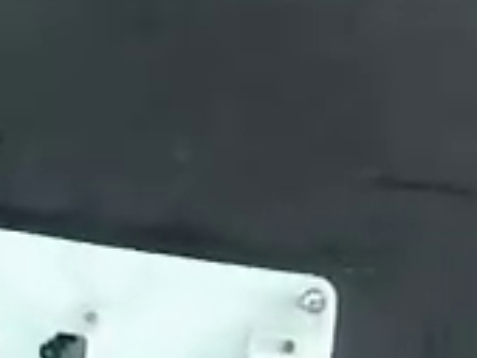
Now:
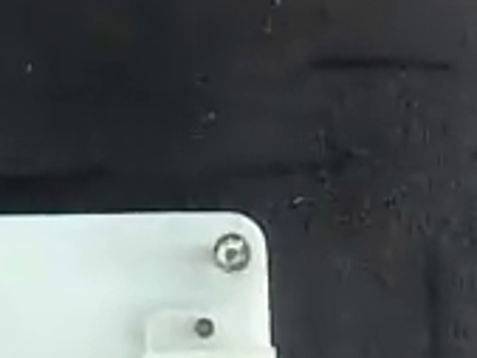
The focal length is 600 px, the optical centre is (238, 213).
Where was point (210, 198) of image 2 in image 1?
[304, 265]
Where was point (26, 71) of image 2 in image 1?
[193, 159]
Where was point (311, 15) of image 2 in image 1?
[392, 147]
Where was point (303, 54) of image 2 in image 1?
[382, 175]
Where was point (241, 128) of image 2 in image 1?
[333, 220]
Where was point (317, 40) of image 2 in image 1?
[393, 166]
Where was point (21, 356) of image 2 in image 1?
[165, 346]
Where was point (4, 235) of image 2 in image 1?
[167, 267]
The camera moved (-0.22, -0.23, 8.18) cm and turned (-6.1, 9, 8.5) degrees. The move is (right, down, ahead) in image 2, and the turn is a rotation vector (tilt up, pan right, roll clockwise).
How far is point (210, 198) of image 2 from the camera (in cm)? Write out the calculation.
Same point in image 1: (304, 265)
Lens distortion: small
Without the rotation = (304, 265) rotated by (6.1, -9, -8.5) degrees = (212, 198)
Disparity in x = 212 - 210 = 2 px, too small to triangulate
Estimated depth ≈ 16.1 cm
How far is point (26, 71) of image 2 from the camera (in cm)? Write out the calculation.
Same point in image 1: (193, 159)
Lens distortion: too large to triangulate
Estimated depth ≈ 16.1 cm
